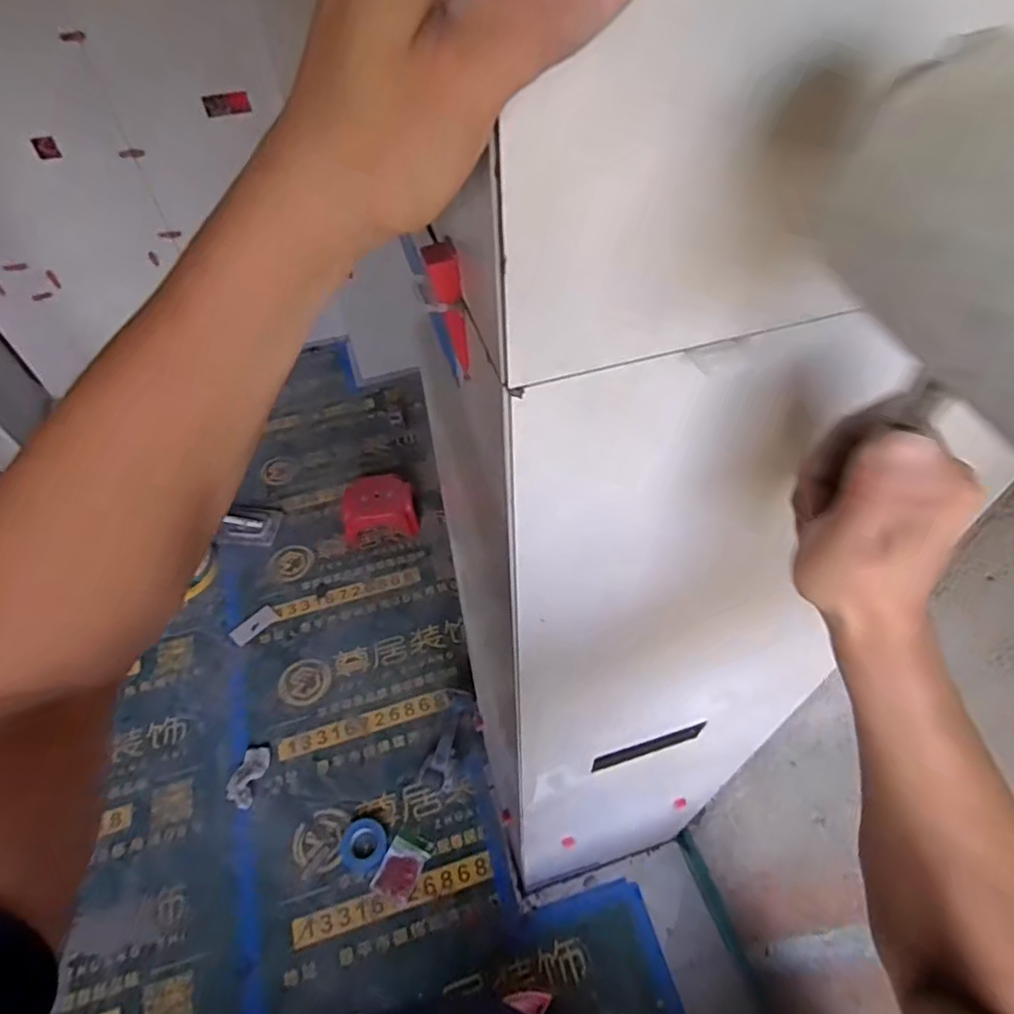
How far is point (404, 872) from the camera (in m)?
1.667
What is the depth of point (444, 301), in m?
0.312
